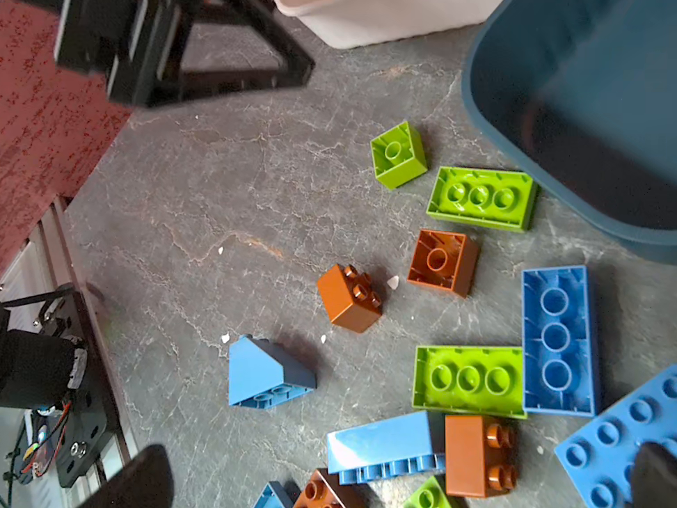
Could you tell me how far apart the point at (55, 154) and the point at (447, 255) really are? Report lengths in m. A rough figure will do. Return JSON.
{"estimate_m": 0.64}
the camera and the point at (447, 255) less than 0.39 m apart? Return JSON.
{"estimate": true}
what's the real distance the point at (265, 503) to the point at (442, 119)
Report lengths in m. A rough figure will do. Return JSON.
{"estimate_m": 0.26}
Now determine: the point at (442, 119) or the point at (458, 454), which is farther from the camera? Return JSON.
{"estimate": "point at (442, 119)"}
